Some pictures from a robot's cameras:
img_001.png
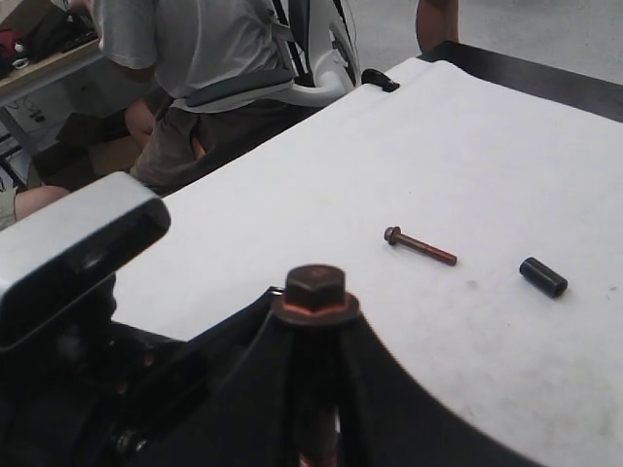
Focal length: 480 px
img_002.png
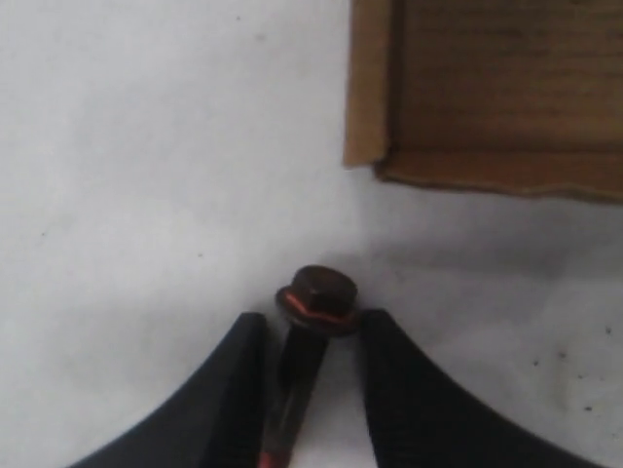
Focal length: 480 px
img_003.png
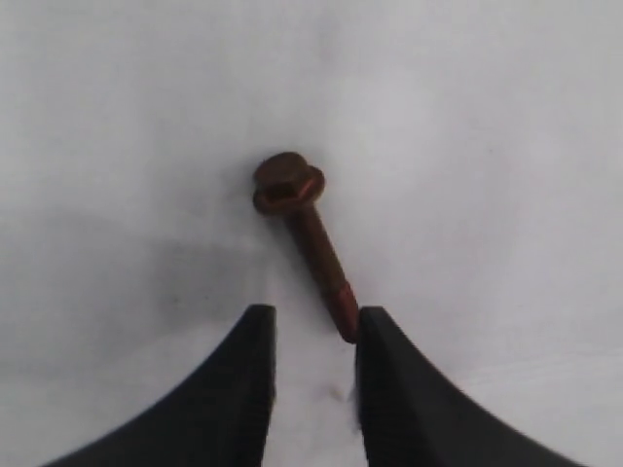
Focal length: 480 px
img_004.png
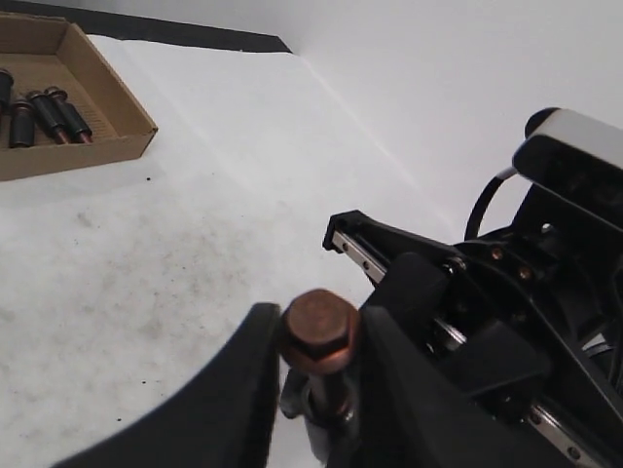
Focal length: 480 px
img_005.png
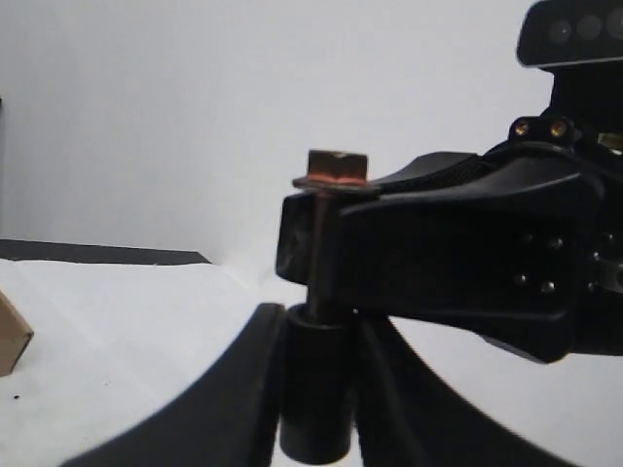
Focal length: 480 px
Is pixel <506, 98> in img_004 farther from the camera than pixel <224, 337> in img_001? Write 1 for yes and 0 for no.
1
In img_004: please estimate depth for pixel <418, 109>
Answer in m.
~0.777 m.
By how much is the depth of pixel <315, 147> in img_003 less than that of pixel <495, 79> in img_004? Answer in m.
0.559 m.
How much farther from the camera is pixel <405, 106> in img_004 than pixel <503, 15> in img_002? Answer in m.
0.684 m.
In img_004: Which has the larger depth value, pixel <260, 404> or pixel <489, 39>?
Pixel <489, 39>.
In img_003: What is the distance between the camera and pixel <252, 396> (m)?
~0.086 m.
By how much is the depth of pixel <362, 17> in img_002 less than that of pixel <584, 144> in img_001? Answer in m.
0.403 m.
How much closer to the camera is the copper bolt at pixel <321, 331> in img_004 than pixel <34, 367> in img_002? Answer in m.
0.027 m.
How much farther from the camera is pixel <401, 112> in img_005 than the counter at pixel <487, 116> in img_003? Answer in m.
0.552 m.
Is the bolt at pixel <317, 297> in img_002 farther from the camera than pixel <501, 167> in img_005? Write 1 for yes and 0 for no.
0
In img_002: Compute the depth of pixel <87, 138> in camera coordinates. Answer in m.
~0.116 m.
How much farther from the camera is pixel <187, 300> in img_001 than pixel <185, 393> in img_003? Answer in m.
0.432 m.
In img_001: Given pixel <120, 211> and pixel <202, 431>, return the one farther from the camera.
Pixel <120, 211>.
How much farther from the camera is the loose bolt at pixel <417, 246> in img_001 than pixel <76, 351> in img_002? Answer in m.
0.332 m.
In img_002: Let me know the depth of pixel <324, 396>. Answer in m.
~0.124 m.
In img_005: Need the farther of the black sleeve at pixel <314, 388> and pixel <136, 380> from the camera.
Pixel <136, 380>.
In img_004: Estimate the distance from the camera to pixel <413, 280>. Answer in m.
~0.182 m.
